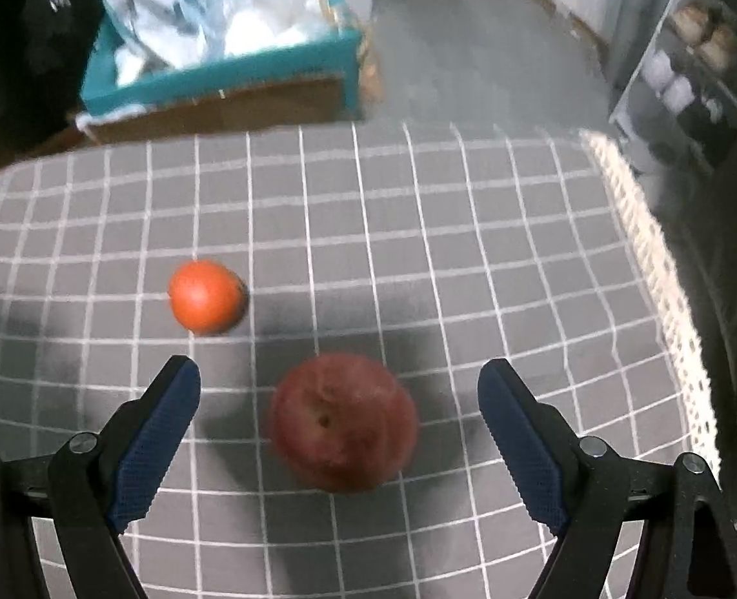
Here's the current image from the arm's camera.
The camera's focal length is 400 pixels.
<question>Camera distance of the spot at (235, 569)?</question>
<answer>0.179 m</answer>
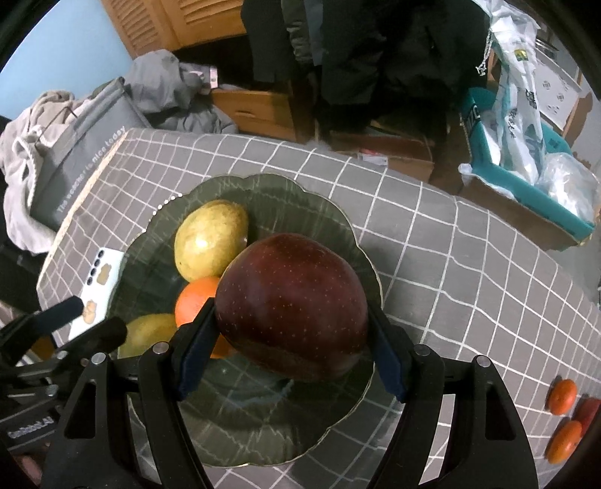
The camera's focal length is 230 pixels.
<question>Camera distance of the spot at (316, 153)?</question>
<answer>0.235 m</answer>
